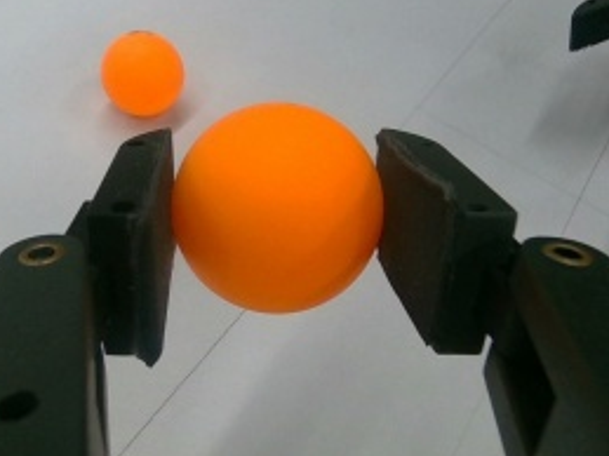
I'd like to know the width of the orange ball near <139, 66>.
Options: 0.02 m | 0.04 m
0.04 m
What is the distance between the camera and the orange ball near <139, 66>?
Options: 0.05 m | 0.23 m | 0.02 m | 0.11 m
0.23 m
